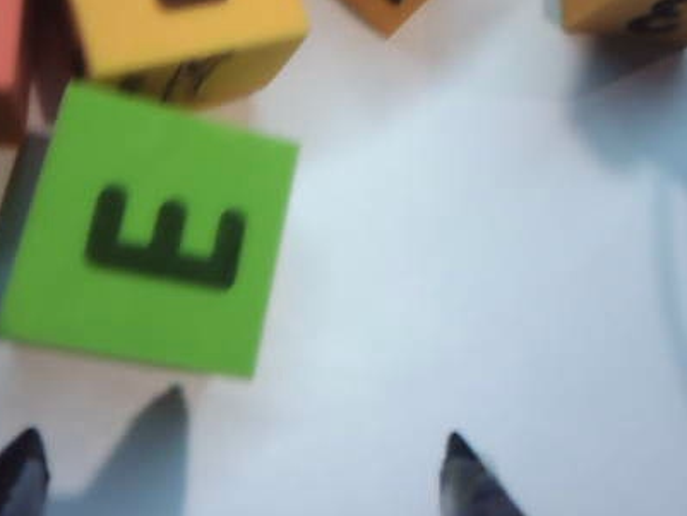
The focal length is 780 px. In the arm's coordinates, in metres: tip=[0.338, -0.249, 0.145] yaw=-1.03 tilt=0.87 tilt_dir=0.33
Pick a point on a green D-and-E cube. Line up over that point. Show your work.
Green D-and-E cube: pixel (144, 263)
Spot straight below the gripper: (169, 439)
Offset right in the picture ≈ -0.013 m
Offset up in the picture ≈ 0.033 m
Picture right, in the arm's axes = (cos(yaw), sin(yaw)) = (cos(-1.03), sin(-1.03)) = (0.515, -0.857)
Picture up, in the arm's axes = (-sin(yaw), cos(yaw)) = (0.857, 0.515)
Move = offset right × picture right + offset up × picture up = -0.013 × (0.515, -0.857) + 0.033 × (0.857, 0.515) = (0.022, 0.028) m
New position = tip + move = (0.338, -0.249) + (0.022, 0.028) = (0.360, -0.221) m
Distance to move = √(0.022² + 0.028²) = 0.036 m
Lined up to begin with (within 0.02 m)? 0.036 ≥ 0.02, so no
